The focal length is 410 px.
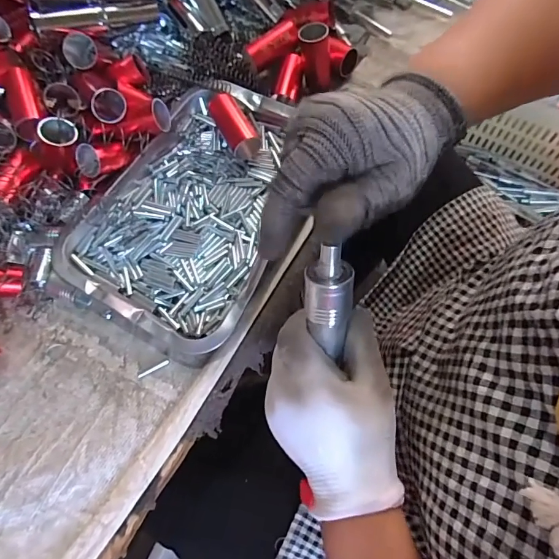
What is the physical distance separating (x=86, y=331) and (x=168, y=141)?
0.205m

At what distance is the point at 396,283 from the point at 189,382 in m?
0.332

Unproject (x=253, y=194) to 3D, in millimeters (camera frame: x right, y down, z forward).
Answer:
(-25, -83, 406)

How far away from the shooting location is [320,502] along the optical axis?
0.859 feet

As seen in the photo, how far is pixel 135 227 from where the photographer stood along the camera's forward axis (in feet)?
1.268

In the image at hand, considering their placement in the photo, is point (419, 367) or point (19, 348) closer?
point (419, 367)

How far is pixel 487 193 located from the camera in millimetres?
542

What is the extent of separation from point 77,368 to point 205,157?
0.234m

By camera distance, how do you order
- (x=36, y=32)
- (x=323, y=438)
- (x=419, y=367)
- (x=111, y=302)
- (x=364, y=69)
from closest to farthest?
(x=323, y=438) → (x=419, y=367) → (x=111, y=302) → (x=36, y=32) → (x=364, y=69)

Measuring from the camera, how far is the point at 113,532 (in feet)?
0.982

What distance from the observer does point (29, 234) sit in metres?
0.383

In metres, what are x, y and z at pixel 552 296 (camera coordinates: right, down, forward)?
(0.128, 0.008, 0.188)

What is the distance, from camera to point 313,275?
0.774 feet

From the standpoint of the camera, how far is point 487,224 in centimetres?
52.5

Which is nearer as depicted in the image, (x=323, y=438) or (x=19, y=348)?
(x=323, y=438)

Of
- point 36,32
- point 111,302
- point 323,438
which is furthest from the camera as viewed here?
point 36,32

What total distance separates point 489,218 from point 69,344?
1.667ft

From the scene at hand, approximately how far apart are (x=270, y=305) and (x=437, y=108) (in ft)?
0.662

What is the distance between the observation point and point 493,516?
0.195 meters

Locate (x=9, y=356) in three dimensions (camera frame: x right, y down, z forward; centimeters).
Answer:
(-23.7, 6.8, 36.7)

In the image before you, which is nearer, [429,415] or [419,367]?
[429,415]

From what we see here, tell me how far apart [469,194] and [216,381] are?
0.415 metres

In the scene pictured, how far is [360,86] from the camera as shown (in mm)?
461
